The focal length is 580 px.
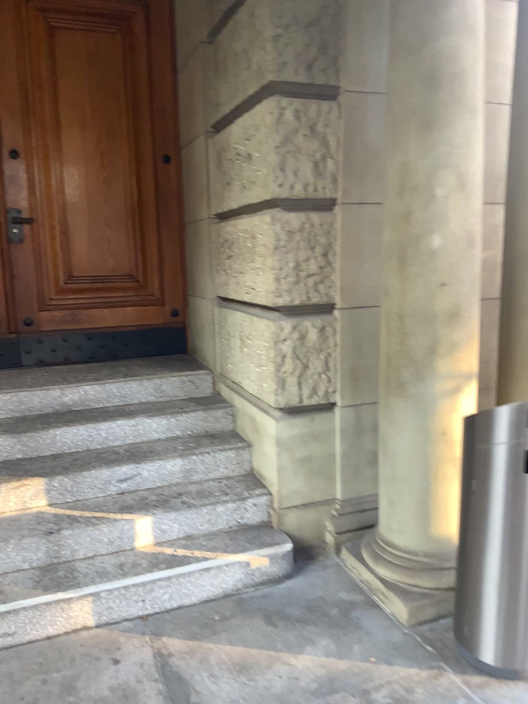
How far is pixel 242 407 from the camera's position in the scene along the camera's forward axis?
3.38m

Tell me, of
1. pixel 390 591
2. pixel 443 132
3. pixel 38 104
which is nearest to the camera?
pixel 443 132

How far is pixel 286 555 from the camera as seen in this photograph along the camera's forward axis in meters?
2.81

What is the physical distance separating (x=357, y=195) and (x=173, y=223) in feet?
5.86

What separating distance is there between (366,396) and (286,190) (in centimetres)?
112

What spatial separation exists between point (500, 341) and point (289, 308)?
4.15 feet

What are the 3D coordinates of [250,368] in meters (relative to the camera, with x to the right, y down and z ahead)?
(-0.07, 0.13, 3.19)

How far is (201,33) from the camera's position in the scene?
11.6 ft

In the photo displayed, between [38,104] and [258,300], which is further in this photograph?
[38,104]

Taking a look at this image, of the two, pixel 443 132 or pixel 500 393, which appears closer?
pixel 443 132

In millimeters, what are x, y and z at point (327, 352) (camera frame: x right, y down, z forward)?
(327, 39, 2965)

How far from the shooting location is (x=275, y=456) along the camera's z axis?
116 inches

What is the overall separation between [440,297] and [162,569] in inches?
67.1

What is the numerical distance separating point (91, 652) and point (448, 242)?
7.06ft

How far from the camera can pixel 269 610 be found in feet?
8.31

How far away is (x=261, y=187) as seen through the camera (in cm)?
289

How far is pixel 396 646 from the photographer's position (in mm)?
2279

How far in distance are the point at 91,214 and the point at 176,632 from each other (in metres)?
2.77

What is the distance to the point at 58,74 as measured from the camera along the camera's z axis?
3840 millimetres

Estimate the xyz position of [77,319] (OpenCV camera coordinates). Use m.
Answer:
(-1.30, -0.18, 4.10)

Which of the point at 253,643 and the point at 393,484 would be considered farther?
the point at 393,484

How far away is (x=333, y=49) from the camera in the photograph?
2.74 metres

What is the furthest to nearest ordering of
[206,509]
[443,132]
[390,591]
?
[206,509], [390,591], [443,132]
